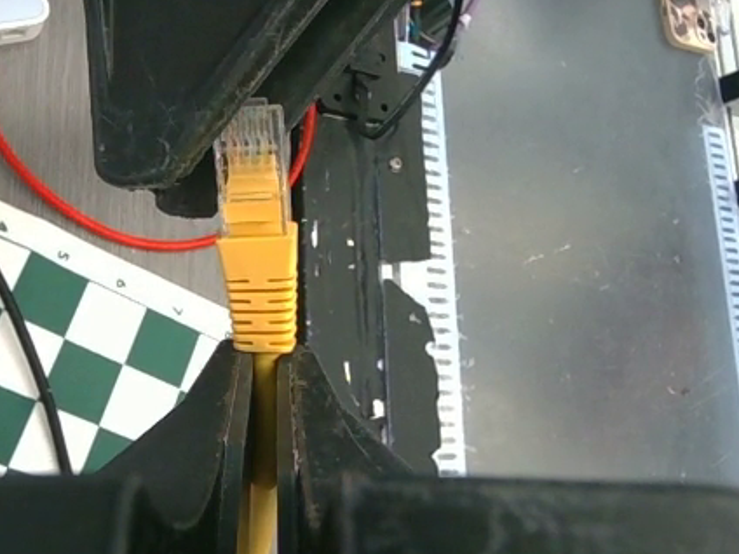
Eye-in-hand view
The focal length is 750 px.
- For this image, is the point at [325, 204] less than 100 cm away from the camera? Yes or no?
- yes
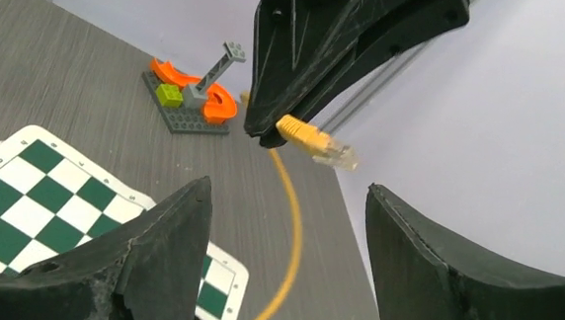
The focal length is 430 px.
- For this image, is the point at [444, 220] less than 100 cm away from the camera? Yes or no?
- yes
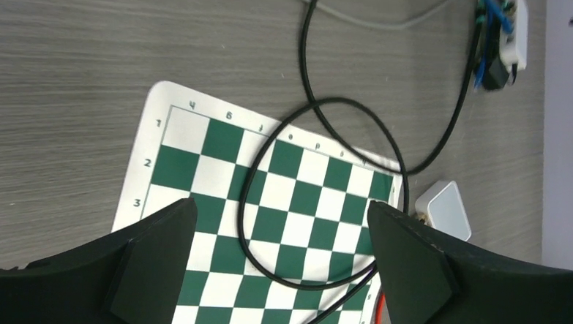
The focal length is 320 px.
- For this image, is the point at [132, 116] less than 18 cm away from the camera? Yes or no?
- no
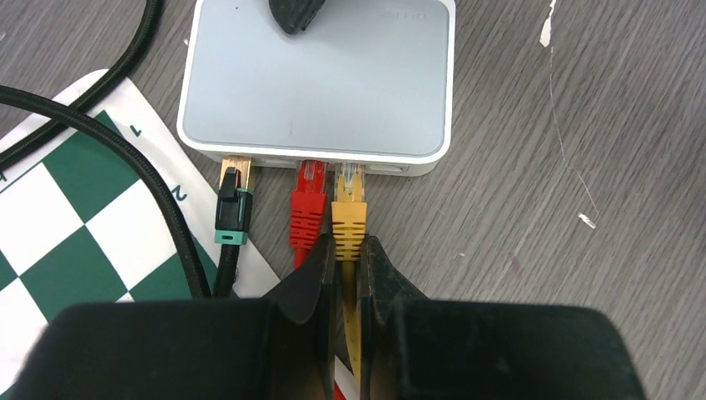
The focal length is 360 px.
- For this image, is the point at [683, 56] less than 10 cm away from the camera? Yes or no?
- no
